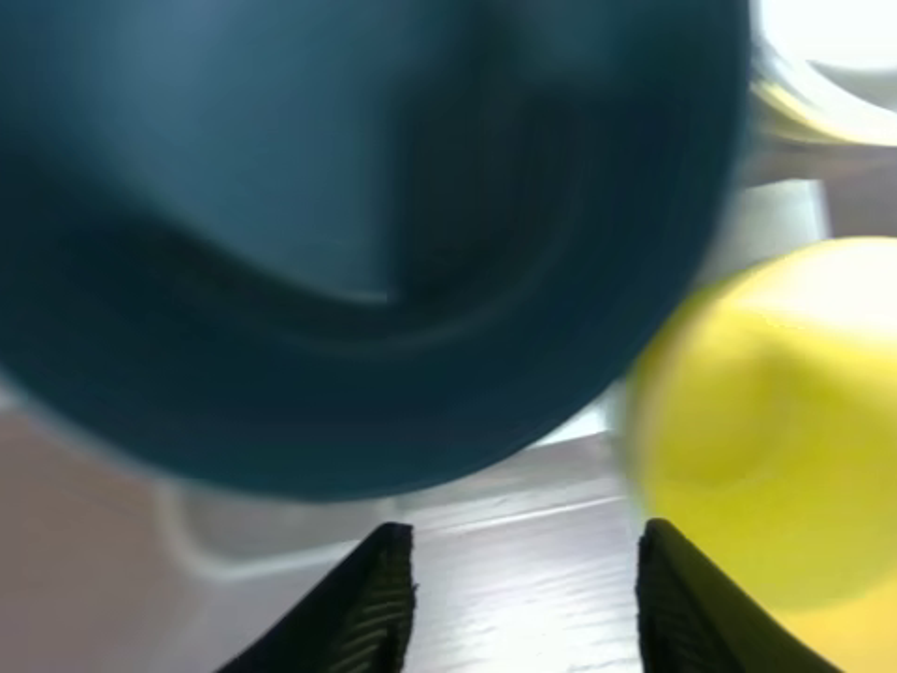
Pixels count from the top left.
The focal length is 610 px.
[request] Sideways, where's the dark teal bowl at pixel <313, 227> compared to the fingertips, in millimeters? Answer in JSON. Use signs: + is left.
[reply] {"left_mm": 56}
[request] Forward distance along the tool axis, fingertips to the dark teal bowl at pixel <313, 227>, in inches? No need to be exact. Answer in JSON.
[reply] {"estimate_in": 4}
